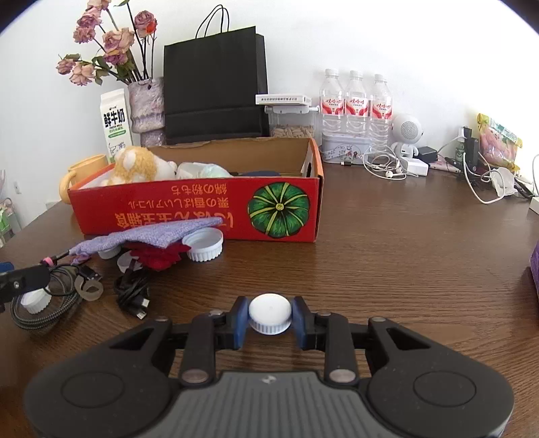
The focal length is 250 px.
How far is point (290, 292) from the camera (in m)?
0.200
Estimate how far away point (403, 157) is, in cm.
49.7
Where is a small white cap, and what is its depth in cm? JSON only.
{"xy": [270, 312], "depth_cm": 12.5}
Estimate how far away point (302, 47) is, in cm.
49.9
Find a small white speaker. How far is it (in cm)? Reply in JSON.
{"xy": [406, 133], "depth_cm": 51.7}
